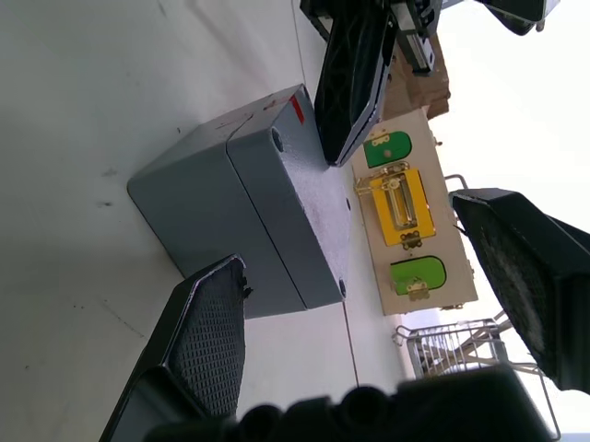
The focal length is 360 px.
Prompt: How far away does the surface at [335, 141] sit from the point where this was shot (cm)?
Response: 15.6 centimetres

Prompt: How long would a straight line from the surface at [130, 75] to the surface at [199, 283] be (cm)?
Response: 9.1 centimetres

Prompt: From where this photo was taken, how far away is the surface at [199, 283] (cm)?
Response: 8.0 centimetres

Prompt: Any idea how far the surface at [335, 141] is from the surface at [300, 243] (cm)?
Response: 5.8 centimetres

Prompt: Which one's further back, the surface at [185, 343] or the surface at [300, 243]?
Response: the surface at [300, 243]

Prompt: Give me the range from the camera to the surface at [305, 216]. I need it in cm.
Response: 11.3 centimetres

Prompt: Please report the distance between the lens and the surface at [130, 75]. I need it in cm.
Response: 12.9 centimetres

Prompt: what is distance of the surface at [19, 138] to the camera
I need it in cm.
Response: 8.7 centimetres

